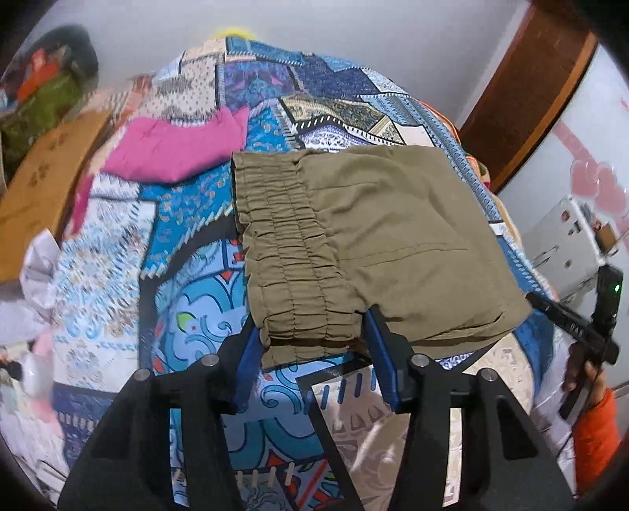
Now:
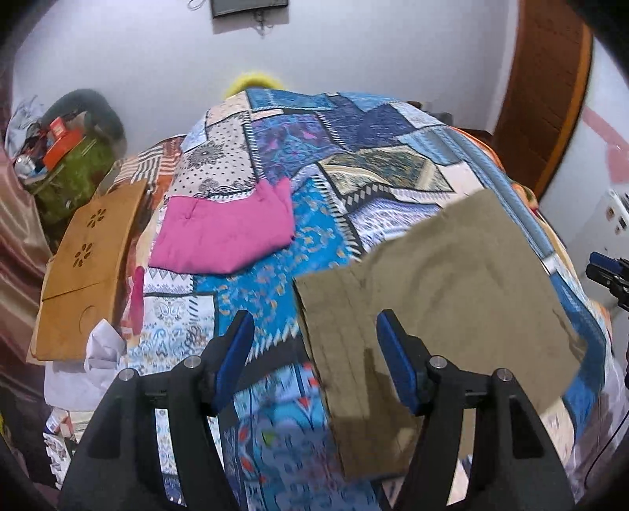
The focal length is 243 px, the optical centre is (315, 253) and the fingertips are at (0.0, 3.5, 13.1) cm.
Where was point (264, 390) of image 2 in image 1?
[187, 270]
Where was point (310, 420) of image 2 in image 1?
[230, 294]
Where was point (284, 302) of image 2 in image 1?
[223, 192]
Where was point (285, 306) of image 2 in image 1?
[223, 194]
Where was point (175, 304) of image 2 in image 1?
[117, 207]
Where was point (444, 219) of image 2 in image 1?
[389, 154]
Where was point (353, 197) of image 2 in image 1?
[306, 123]
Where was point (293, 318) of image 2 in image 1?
[228, 202]
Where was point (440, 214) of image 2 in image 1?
[386, 149]
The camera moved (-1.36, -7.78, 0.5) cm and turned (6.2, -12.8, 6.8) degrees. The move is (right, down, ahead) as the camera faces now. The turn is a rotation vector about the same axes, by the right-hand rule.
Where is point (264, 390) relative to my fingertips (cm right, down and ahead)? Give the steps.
Match in image 1: (187, 270)
Lens distortion: too large to triangulate
Depth ≈ 18.5 cm
Right of the camera ≈ -4.5 cm
Down from the camera ≈ 12.1 cm
From the fingertips = (right, down, depth) − fingertips = (-4.5, 12.1, 18.5) − (0.0, 3.5, 13.1) = (-4.5, 8.6, 5.4) cm
Between the fingers? no
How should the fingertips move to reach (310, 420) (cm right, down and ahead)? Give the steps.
Match in image 1: (230, 294)
Lens distortion: too large to triangulate
Depth ≈ 15.4 cm
Right of the camera ≈ -0.4 cm
Down from the camera ≈ 12.8 cm
From the fingertips = (right, down, depth) − fingertips = (-0.4, 12.8, 15.4) − (0.0, 3.5, 13.1) = (-0.4, 9.3, 2.3) cm
Between the fingers? no
